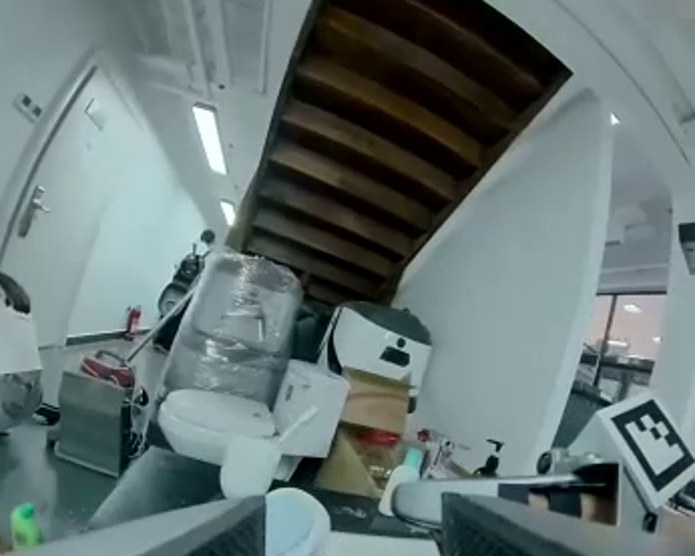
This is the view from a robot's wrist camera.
1. What's the distance from my viewpoint to the soap dish at (290, 548)?
Somewhere near 0.7 ft.
2. How far does the spot at pixel (537, 286) lie from the point of view of this shot?
The depth is 4.0 ft.
3. Depth check: which is nearer the camera, the spot at pixel (165, 384) or the spot at pixel (444, 239)?
The spot at pixel (165, 384), I think.
4. Of the two, the spot at pixel (316, 221) and the spot at pixel (290, 378), which is closest to the camera?
The spot at pixel (290, 378) is nearer the lens.
5. Estimate how far the soap dish at (290, 548) lies from the spot at pixel (418, 95) in the physical scene.
~6.4 ft
